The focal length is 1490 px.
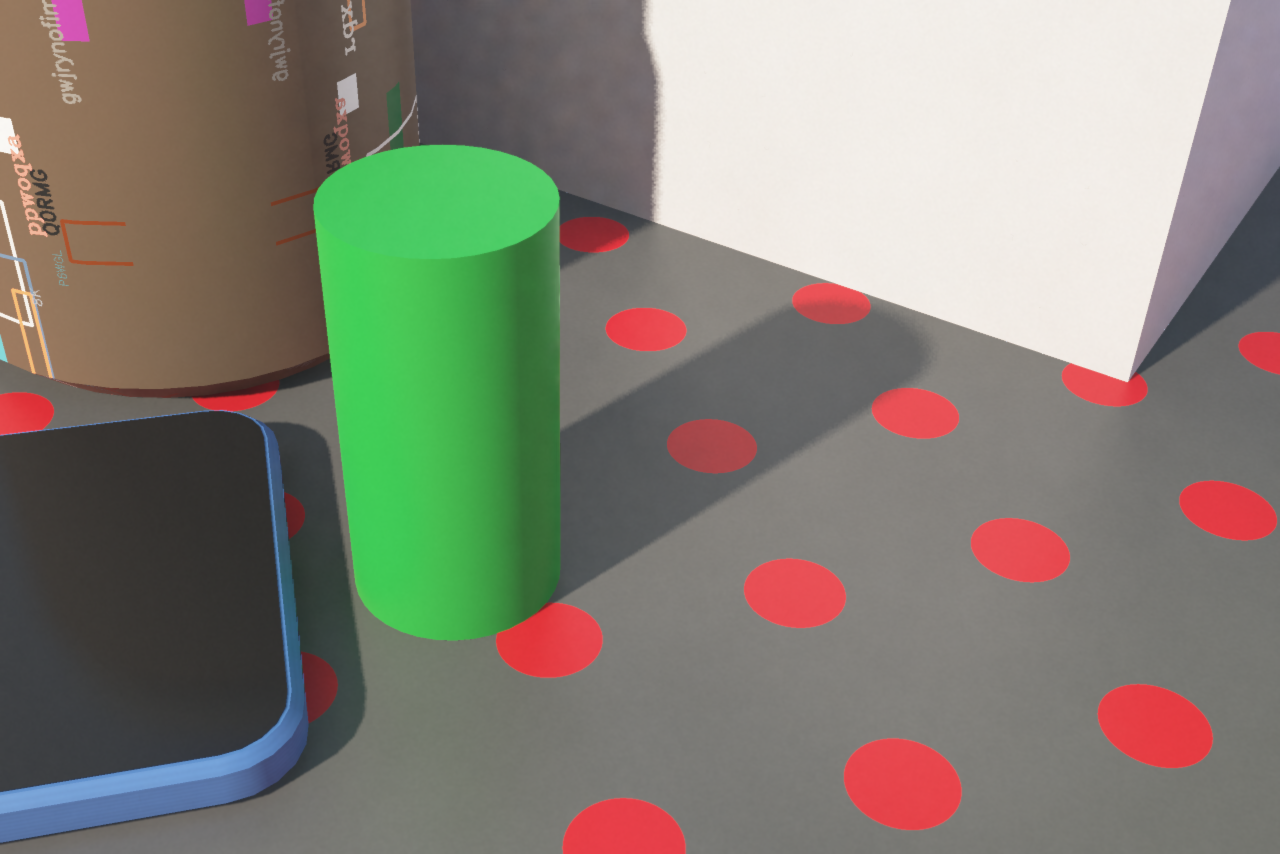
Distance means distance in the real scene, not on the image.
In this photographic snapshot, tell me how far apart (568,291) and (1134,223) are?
104mm

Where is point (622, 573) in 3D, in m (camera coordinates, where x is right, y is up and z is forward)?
(-0.003, -0.022, 0.224)

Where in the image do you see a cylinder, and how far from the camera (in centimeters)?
[446, 383], 18.6 centimeters

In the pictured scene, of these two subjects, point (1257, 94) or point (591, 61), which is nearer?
point (1257, 94)

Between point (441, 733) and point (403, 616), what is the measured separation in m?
0.02

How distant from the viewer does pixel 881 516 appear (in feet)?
0.78

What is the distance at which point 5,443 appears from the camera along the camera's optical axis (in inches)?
9.12

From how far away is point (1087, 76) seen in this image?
24.6 centimetres

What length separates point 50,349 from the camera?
0.808 ft

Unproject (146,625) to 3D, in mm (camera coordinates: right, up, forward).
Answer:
(-66, -27, 200)

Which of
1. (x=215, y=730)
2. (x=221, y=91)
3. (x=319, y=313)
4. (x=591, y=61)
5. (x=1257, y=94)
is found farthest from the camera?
(x=591, y=61)

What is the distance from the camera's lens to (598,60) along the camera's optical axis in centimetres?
30.0

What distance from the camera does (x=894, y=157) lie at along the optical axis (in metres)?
0.27

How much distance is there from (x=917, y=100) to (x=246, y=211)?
11.8cm

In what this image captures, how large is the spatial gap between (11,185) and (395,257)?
8.8 cm

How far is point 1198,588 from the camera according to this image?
0.738 ft

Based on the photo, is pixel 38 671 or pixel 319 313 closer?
pixel 38 671

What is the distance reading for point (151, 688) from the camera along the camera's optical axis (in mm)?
191
